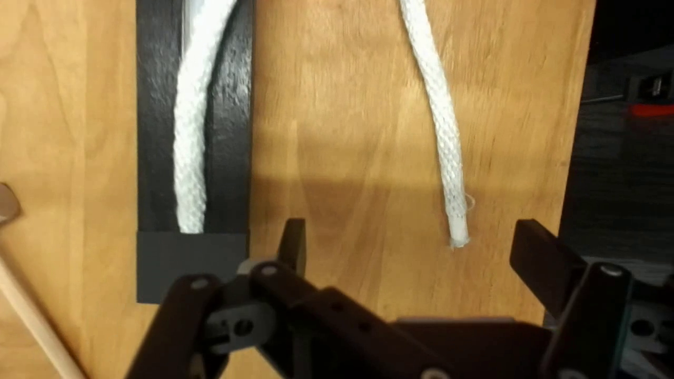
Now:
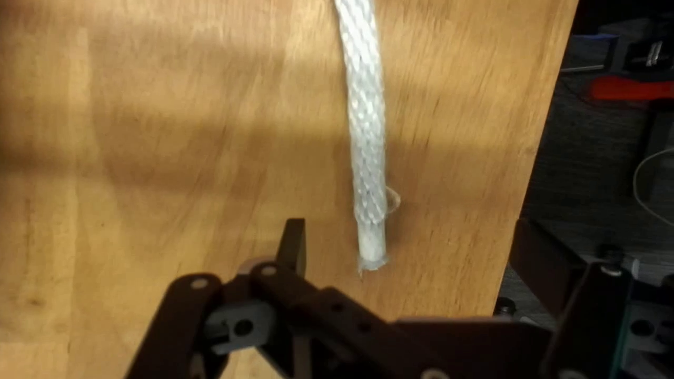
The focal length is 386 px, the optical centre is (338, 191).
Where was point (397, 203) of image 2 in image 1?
[473, 203]
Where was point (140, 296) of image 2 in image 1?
[322, 266]
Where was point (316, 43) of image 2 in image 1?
[416, 112]
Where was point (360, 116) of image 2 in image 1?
[445, 151]
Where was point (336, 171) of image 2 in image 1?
[432, 186]
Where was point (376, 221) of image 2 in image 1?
[460, 215]
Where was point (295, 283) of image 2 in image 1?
on the gripper
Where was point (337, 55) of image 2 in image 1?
[429, 117]
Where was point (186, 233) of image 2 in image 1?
[346, 228]
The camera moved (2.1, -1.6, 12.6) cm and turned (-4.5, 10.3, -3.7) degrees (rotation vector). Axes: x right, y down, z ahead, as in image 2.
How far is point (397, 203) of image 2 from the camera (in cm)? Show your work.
Match in image 1: (473, 203)
Lens distortion: small
Without the rotation = (473, 203) rotated by (4.5, -10.3, 3.7) degrees = (399, 179)
Parallax in y = 179 − 203 = -24 px
Pixels from centre = 179 − 191 = -12 px
Depth = (focal length × move down − pixels from centre × move ahead) / parallax = (386 × (-1.6) − (-12) × 12.6) / (-24) = (-617.6 − (-151.2)) / (-24) = -466.4 / (-24) = 19.4 cm
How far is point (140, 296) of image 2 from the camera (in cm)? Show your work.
Match in image 1: (322, 266)
Lens distortion: small
Without the rotation = (322, 266) rotated by (4.5, -10.3, 3.7) degrees = (248, 233)
Parallax in x = 248 − 140 = 108 px
Pixels from centre = 248 − 338 = -90 px
Depth = (focal length × move right − pixels from centre × move ahead) / parallax = (386 × 2.1 − (-90) × 12.6) / 108 = (810.6 − (-1134)) / 108 = 1944.6 / 108 = 18.0 cm
